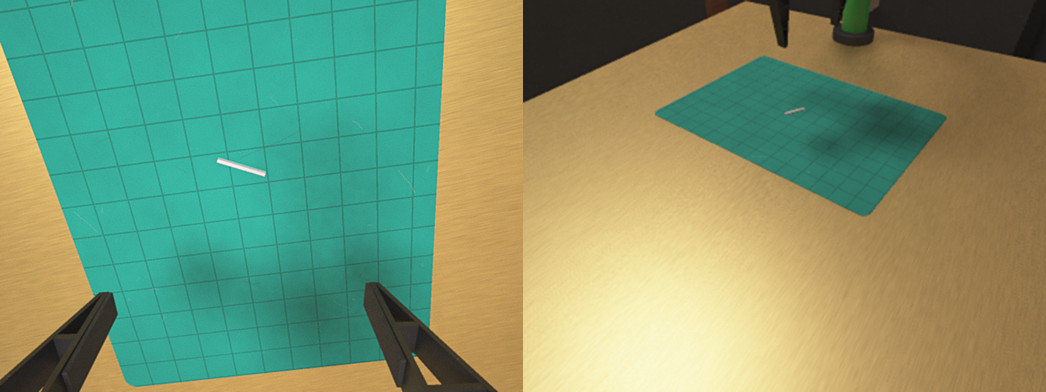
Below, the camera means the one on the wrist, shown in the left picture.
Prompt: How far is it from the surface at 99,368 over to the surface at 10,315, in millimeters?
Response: 89 mm

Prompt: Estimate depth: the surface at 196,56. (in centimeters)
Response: Its depth is about 23.1 cm.

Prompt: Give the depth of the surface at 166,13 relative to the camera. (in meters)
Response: Close to 0.222 m.

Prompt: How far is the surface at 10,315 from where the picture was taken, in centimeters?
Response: 30.6 cm, roughly.

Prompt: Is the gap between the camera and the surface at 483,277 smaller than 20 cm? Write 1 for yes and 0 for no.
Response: 0

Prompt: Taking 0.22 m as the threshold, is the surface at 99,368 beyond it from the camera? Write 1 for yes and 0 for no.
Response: 1

